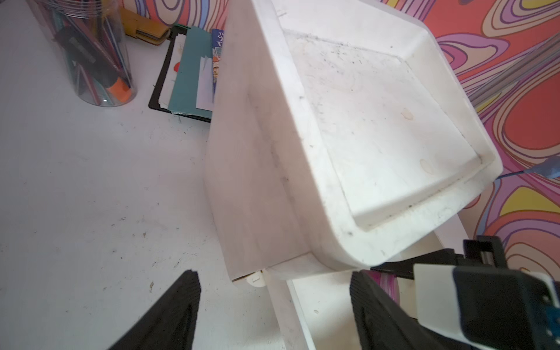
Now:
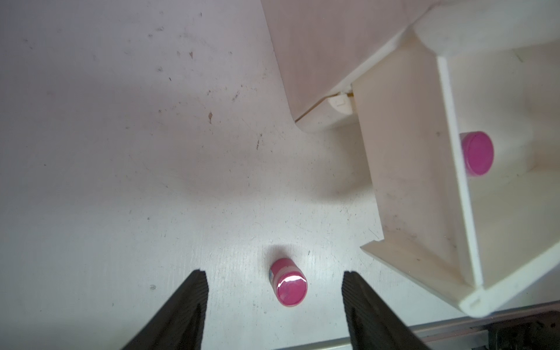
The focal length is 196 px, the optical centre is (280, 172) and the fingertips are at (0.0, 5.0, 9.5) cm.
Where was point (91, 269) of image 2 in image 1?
out of view
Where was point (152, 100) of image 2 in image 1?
[99, 280]
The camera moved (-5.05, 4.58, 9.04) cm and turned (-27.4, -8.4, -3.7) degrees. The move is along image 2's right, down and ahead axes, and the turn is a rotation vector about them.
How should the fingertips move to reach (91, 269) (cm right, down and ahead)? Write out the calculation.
Match in image 1: out of view, so can't triangulate
Estimated depth: about 17.6 cm
Right of the camera: about -17.0 cm
Down from the camera: about 8.2 cm
From the fingertips = (right, down, depth) - fingertips = (-17.0, 8.2, 17.6) - (0.0, 5.0, 9.5) = (-17.0, 3.2, 8.1) cm
If I closed now, would that point be between the fingertips? no
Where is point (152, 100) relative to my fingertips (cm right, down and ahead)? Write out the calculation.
Match in image 1: (99, 280)
Lens distortion: small, but non-square pixels can throw off triangulation
Estimated depth: about 19.1 cm
Right of the camera: about -12.6 cm
Down from the camera: about -6.5 cm
From the fingertips = (right, down, depth) - fingertips = (-12.6, -6.5, 19.1) - (0.0, 5.0, 9.5) = (-12.6, -11.5, 9.6) cm
If I closed now, would that point be between the fingertips? no
